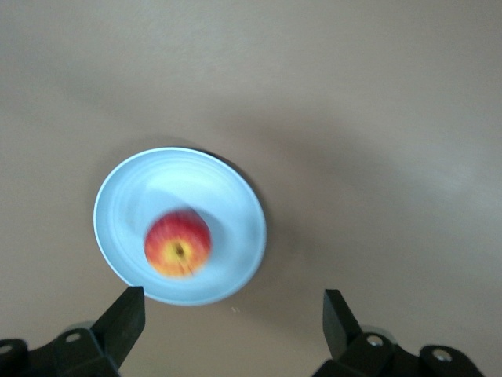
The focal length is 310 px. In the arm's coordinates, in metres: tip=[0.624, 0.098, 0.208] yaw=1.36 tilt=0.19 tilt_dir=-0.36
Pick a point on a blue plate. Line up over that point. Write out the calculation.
Blue plate: at (159, 181)
Spot straight below the gripper: (248, 201)
Offset right in the image: about -0.105 m
Offset up in the image: about 0.022 m
Image right, in the arm's axes = (cos(yaw), sin(yaw)) = (cos(1.36), sin(1.36)) = (0.209, 0.978)
Image up, in the arm's axes = (-sin(yaw), cos(yaw)) = (-0.978, 0.209)
Move = offset right * image right + offset up * image up = -0.105 * (0.209, 0.978) + 0.022 * (-0.978, 0.209) = (-0.043, -0.098) m
New position = tip + move = (0.624, 0.098) + (-0.043, -0.098) = (0.581, 0.000) m
Distance to move = sqrt((-0.043)^2 + (-0.098)^2) = 0.107 m
Lined up to begin with (within 0.02 m)? 0.107 >= 0.02, so no
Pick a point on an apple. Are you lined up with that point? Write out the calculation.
Apple: at (178, 239)
Spot straight below the gripper: (248, 201)
Offset right in the image: about -0.069 m
Offset up in the image: about -0.022 m
Image right, in the arm's axes = (cos(yaw), sin(yaw)) = (cos(1.36), sin(1.36)) = (0.209, 0.978)
Image up, in the arm's axes = (-sin(yaw), cos(yaw)) = (-0.978, 0.209)
Move = offset right * image right + offset up * image up = -0.069 * (0.209, 0.978) + (-0.022) * (-0.978, 0.209) = (0.007, -0.072) m
New position = tip + move = (0.624, 0.098) + (0.007, -0.072) = (0.631, 0.026) m
Distance to move = sqrt(0.007^2 + (-0.072)^2) = 0.072 m
Lined up (within 0.02 m)? 0.072 >= 0.02, so no
